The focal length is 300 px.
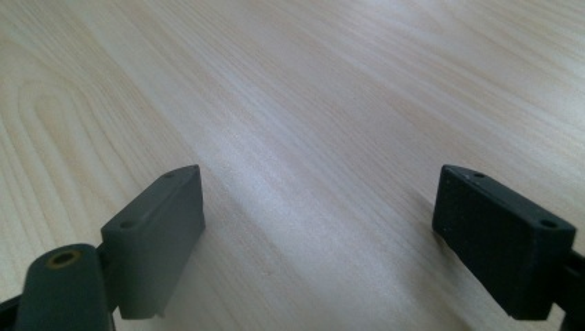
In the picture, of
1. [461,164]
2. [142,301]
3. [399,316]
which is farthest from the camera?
[461,164]

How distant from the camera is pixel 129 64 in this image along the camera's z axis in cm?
14.1

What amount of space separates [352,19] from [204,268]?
0.14 metres

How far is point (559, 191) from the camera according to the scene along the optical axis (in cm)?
10.8

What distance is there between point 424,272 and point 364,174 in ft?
0.12

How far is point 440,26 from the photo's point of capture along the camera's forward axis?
0.15m

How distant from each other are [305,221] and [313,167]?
21mm

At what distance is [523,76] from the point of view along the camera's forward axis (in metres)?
0.14

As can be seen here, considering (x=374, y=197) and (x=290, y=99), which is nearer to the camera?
(x=374, y=197)

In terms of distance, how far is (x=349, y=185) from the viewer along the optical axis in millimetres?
110

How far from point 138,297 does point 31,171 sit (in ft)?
0.29

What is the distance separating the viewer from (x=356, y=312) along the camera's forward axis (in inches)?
3.54

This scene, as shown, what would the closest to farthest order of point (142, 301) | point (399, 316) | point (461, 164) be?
point (142, 301)
point (399, 316)
point (461, 164)

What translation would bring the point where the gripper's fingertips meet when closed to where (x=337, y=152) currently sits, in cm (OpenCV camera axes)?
(0.9, -1.2, 0.5)

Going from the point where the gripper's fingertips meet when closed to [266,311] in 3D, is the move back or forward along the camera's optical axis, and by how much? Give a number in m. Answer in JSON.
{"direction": "back", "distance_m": 0.022}

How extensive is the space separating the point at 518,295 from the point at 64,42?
20.3cm

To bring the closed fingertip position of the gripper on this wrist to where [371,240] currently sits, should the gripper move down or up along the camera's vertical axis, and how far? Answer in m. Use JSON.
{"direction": "down", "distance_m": 0.019}

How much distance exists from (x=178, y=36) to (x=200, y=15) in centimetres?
1.8

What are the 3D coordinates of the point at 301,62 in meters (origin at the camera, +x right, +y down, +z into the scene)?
(0.004, -0.048, 0.140)

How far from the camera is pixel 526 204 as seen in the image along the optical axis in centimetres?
6.5

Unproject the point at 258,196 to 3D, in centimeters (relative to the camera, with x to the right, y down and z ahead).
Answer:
(-1.2, 1.1, 10.8)

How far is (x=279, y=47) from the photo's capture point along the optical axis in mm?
145

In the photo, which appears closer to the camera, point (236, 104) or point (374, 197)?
point (374, 197)

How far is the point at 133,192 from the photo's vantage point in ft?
0.36

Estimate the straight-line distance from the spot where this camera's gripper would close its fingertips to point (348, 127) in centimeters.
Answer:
2.8

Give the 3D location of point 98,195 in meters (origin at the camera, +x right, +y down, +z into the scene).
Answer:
(-0.071, 0.011, 0.109)

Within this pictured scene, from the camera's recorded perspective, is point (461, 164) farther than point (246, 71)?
No
